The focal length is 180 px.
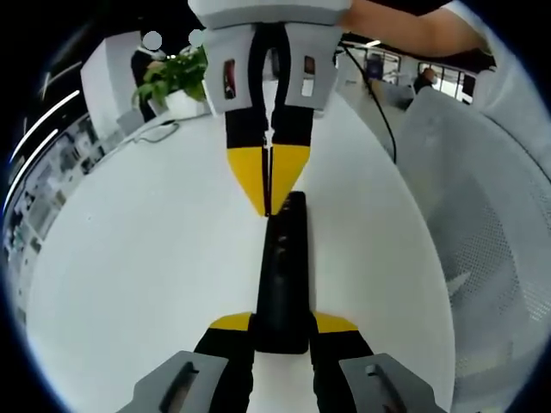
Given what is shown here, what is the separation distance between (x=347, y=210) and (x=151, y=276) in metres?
0.220

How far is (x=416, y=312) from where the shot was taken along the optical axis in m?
0.110

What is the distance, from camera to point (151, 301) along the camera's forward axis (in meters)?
0.128

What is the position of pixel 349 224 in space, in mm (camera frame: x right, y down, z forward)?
(63, 3, 175)

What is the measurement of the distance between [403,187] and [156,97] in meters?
0.756

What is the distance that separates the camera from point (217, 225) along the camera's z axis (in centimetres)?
18.4

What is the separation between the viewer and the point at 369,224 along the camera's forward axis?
17.3 cm

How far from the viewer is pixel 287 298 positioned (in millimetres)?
120

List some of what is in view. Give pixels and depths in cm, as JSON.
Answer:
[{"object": "remote", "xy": [282, 275], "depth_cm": 13.1}, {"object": "table", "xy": [138, 258], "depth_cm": 15.9}]

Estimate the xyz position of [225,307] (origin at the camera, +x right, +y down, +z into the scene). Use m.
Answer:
(-0.048, 0.068, 0.129)

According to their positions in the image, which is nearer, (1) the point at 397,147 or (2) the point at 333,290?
(2) the point at 333,290

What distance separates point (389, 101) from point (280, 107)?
417.1 cm

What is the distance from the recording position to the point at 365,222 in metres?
0.176

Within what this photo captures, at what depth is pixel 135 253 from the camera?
6.44 inches

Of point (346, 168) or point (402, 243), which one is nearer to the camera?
point (402, 243)

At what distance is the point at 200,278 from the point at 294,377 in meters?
0.113

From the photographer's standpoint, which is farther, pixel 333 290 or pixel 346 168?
pixel 346 168

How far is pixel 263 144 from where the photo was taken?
9.5 centimetres
